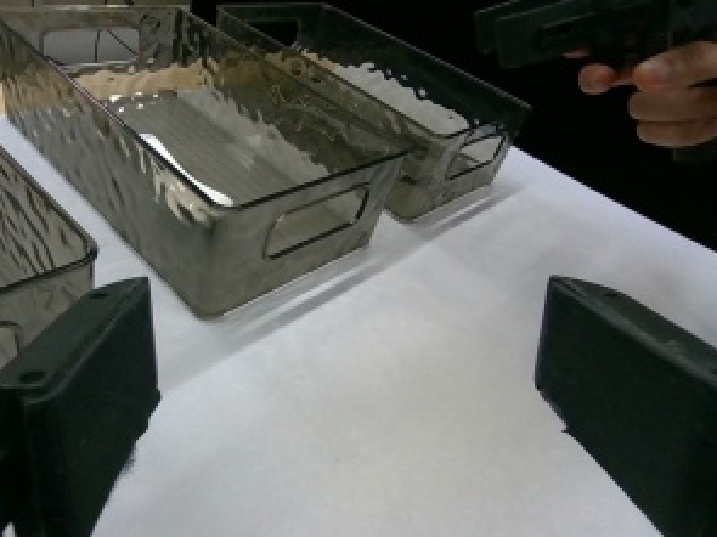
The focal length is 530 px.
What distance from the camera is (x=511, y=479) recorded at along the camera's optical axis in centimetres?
26.5

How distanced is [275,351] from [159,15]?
31.6cm

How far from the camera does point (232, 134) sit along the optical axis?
0.444m

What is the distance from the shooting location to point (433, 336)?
32.9 cm

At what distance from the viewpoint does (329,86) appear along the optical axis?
41.2 cm

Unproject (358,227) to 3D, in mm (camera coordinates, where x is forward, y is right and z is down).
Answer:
(350, -1, -27)

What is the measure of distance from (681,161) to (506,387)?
161 millimetres

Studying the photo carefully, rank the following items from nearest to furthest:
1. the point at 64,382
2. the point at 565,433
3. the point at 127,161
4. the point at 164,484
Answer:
the point at 64,382, the point at 164,484, the point at 127,161, the point at 565,433

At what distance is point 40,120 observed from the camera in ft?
1.087

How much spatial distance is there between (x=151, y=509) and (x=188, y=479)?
0.018 metres

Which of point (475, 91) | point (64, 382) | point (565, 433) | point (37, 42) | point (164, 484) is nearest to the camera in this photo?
point (64, 382)

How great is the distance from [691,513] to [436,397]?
0.225 meters

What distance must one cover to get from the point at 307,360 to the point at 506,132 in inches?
11.23

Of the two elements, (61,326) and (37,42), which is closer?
(61,326)

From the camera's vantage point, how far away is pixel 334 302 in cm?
32.6

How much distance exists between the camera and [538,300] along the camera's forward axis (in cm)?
39.2

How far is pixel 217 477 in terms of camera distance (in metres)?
0.219

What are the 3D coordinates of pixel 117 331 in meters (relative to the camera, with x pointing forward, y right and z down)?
(0.078, -0.037, 0.010)

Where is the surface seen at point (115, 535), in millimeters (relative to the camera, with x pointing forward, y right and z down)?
(189, -92, 101)

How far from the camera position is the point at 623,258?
0.479 metres

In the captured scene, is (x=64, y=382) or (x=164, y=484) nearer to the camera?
(x=64, y=382)

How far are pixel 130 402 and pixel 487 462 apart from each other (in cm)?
22.4
